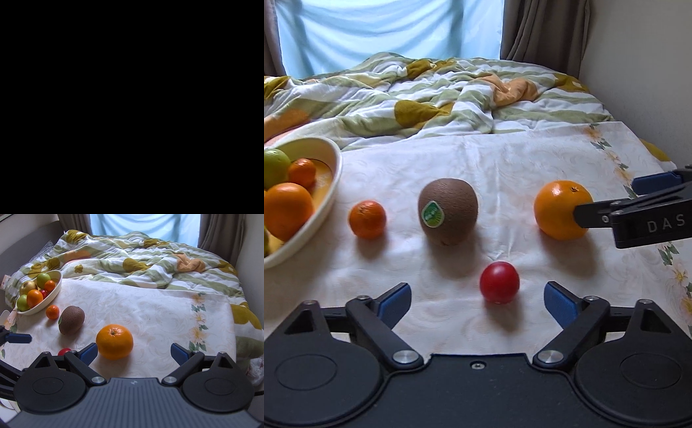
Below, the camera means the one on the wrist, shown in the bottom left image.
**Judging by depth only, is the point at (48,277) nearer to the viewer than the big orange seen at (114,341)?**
No

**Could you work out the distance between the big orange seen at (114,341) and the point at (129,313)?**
9.2 centimetres

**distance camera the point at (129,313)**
24.7 centimetres

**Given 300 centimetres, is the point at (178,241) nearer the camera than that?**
Yes

